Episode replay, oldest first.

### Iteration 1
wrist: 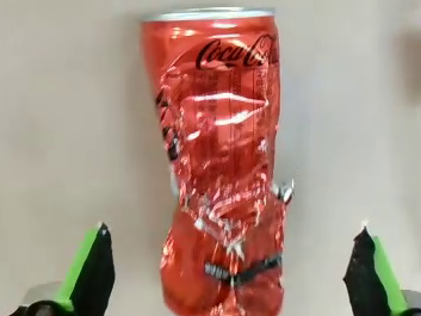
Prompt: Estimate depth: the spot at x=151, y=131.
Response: 18.5 cm

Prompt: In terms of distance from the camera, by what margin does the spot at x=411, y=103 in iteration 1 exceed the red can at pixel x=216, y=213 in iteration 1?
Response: 4.5 cm

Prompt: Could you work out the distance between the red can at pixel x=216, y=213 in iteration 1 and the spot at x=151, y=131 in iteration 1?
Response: 5.1 cm


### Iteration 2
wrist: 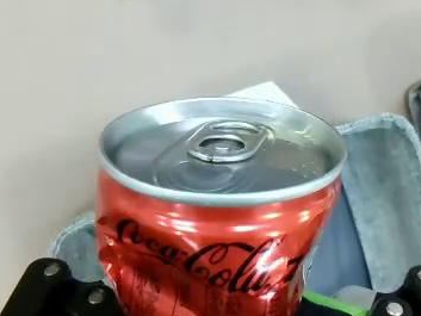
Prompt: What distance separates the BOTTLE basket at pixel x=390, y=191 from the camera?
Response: 35.8 cm

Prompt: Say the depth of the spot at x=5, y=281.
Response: 34.2 cm

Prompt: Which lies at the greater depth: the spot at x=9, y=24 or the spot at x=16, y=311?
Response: The spot at x=9, y=24


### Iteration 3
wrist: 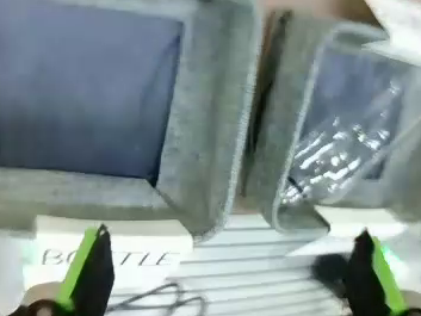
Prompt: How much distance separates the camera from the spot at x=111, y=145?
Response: 41.6 cm


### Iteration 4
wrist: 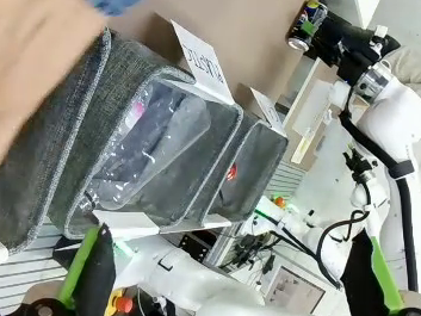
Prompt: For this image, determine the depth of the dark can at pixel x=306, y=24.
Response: 92.0 cm

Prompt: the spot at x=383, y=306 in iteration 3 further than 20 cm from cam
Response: No

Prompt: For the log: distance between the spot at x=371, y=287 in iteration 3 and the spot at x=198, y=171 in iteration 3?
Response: 30.7 cm

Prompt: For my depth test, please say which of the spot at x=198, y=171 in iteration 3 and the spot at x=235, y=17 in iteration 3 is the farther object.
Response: The spot at x=198, y=171 in iteration 3

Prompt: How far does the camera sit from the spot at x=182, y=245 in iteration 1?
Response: 16.5 cm

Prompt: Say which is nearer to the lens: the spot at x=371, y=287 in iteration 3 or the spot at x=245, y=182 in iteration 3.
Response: The spot at x=371, y=287 in iteration 3

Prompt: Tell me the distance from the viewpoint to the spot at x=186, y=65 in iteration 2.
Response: 36.4 cm

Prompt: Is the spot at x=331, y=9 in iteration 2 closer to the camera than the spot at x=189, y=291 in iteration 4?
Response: Yes

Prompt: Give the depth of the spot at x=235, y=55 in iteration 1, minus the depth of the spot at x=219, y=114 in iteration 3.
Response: -25.1 cm

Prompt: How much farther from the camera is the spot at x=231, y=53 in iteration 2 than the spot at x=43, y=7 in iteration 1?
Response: 20.6 cm

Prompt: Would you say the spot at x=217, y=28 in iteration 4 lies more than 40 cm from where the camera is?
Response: Yes

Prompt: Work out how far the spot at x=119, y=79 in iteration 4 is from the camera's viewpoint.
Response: 43.0 cm

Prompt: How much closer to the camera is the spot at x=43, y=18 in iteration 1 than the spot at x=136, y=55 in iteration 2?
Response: 19.0 cm

